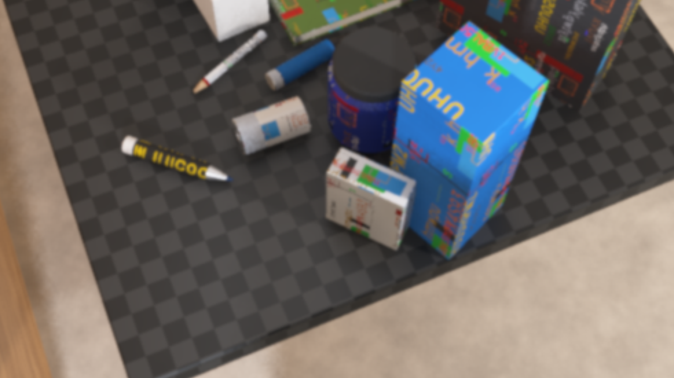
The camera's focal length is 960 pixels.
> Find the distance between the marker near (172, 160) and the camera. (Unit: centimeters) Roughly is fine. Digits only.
84
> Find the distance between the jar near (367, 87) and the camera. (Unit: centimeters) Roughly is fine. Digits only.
78
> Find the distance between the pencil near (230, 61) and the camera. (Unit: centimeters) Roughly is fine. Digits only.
89
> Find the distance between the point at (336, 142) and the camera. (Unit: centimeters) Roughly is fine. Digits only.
87
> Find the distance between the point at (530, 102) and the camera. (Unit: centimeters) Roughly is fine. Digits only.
66
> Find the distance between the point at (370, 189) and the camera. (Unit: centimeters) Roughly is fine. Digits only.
75
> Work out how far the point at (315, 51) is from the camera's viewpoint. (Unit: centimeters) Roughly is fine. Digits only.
89
